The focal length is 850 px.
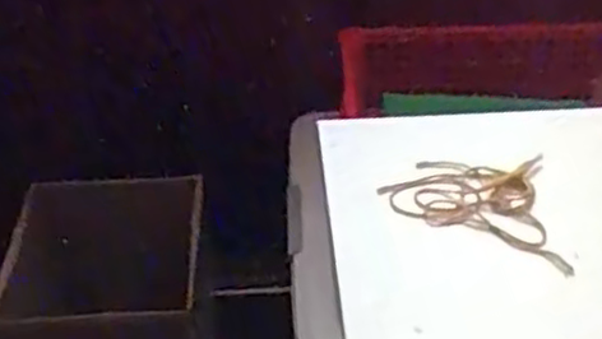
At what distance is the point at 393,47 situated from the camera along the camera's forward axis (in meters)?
1.120

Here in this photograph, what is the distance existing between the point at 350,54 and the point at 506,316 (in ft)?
2.055

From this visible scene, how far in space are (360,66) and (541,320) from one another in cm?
64.6

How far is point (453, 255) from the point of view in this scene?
54.5cm

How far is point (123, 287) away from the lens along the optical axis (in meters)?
0.896

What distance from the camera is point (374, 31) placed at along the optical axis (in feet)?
3.575

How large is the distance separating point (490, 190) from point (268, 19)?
37.6 cm

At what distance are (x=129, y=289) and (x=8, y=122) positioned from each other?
24.9cm

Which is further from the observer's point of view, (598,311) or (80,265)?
(80,265)

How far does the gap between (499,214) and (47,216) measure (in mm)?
449

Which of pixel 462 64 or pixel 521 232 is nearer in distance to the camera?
pixel 521 232

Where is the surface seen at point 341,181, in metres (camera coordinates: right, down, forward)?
(0.029, 0.009, 0.604)

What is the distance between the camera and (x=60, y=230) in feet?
2.727

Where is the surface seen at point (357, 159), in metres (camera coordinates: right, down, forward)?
(0.041, -0.007, 0.616)

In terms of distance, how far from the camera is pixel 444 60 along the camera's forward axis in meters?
1.134

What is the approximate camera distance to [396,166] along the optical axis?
1.984 feet

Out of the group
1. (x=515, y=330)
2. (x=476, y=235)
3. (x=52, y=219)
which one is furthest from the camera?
(x=52, y=219)

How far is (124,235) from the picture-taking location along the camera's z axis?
850mm

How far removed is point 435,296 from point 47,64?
1.110 feet

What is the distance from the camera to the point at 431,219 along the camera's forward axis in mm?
570

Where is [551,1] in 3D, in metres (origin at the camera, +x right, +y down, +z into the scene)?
(0.337, -0.226, 1.134)

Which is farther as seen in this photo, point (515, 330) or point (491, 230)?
point (491, 230)

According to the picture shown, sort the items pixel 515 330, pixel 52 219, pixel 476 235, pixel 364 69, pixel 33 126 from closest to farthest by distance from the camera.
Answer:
1. pixel 515 330
2. pixel 476 235
3. pixel 33 126
4. pixel 52 219
5. pixel 364 69
